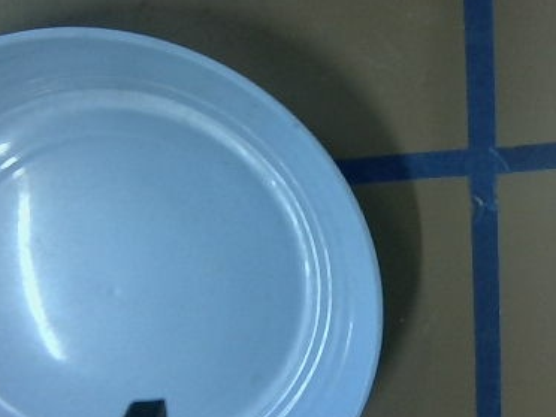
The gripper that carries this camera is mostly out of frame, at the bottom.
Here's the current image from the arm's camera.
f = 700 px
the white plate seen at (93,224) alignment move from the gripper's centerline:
96 mm left; 24 mm up
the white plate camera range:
251 mm
